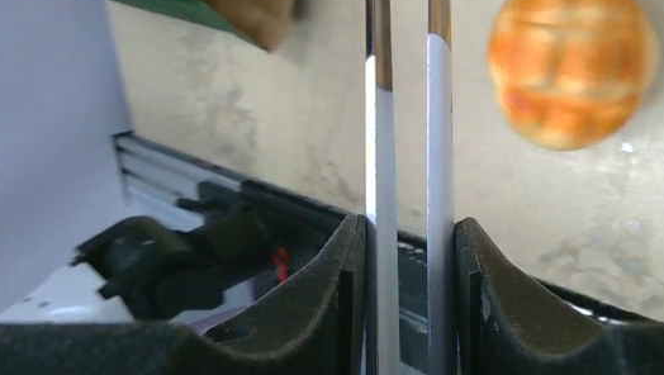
- Which sits closer to the camera, the spot at pixel column 531, row 101 or the spot at pixel column 477, row 174, in this frame?
- The spot at pixel column 531, row 101.
- Which sits closer to the camera, the spot at pixel column 598, row 165 or the spot at pixel column 483, row 151, in this frame?
- The spot at pixel column 598, row 165.
- Which sits closer to the camera, the spot at pixel column 556, row 99 or the spot at pixel column 266, row 246, in this frame?
- The spot at pixel column 556, row 99.
- Can you measure the spot at pixel column 598, row 165 to the spot at pixel column 510, row 63? Roughly is fine. Spell it out.
- Ninety-one millimetres.
- Could you estimate how far the spot at pixel column 510, row 63 is from the camera? Roughly is fine. Spell it out.
- Two hundred thirty-one millimetres.
